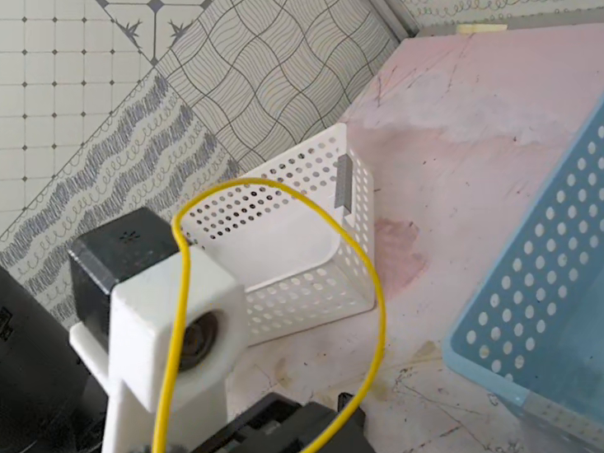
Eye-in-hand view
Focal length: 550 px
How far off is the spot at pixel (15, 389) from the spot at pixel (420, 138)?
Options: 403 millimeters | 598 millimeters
598 millimeters
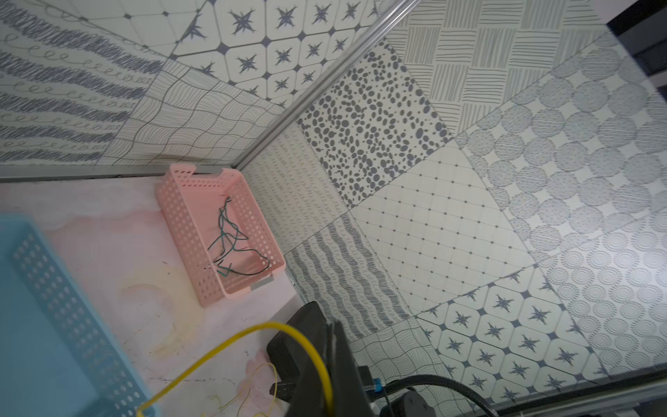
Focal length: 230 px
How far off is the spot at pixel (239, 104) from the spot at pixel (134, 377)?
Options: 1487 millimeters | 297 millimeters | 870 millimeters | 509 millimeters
509 millimeters
